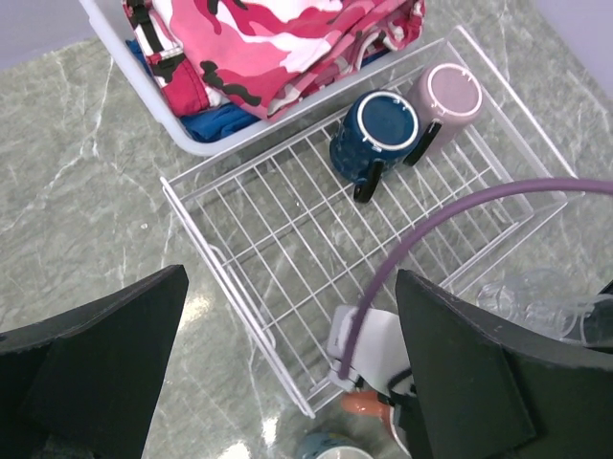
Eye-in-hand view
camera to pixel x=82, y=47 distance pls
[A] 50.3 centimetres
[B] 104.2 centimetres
A
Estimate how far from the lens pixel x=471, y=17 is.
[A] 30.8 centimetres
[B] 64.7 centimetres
B
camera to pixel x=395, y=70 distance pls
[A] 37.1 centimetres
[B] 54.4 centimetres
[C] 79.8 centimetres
B
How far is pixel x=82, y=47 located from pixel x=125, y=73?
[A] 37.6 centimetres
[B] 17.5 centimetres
B
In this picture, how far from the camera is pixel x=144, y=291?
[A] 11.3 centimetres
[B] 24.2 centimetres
A
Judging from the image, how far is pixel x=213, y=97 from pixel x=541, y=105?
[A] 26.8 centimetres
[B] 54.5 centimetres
B
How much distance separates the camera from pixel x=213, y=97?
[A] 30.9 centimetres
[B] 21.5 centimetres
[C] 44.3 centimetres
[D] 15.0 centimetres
C
